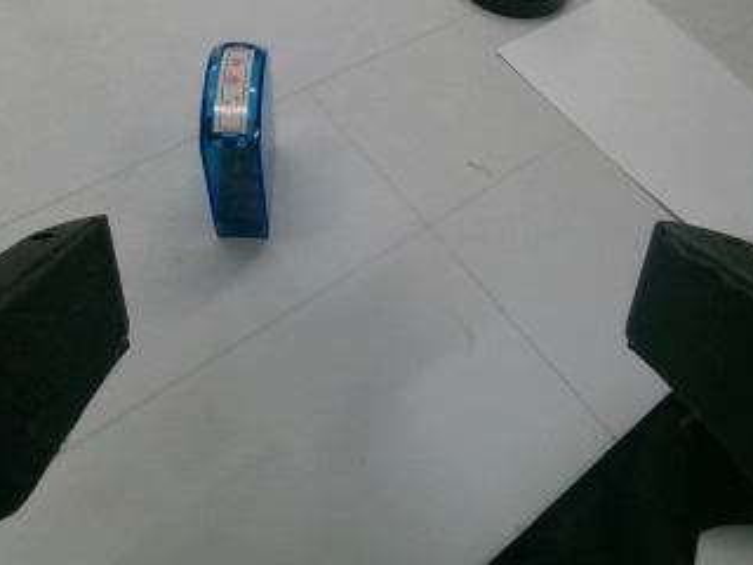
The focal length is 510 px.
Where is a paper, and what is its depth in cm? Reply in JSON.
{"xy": [664, 111], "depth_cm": 25.6}
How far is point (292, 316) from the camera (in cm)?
19.1
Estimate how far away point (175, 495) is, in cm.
16.0
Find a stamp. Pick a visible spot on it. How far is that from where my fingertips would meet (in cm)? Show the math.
Where the fingertips would meet: pixel (363, 260), depth ~ 10.8 cm
Stamp: pixel (234, 140), depth ~ 15.9 cm
Forward = object depth - fingertip depth = 15.9 - 10.8 = 5.1 cm
Right of the fingertips ~ -3.8 cm
Down from the fingertips ~ -4.0 cm
Distance = sqrt(forward**2 + right**2 + down**2) = sqrt(5.1**2 + (-3.8)**2 + (-4.0)**2) = 7.5 cm
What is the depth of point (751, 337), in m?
0.066
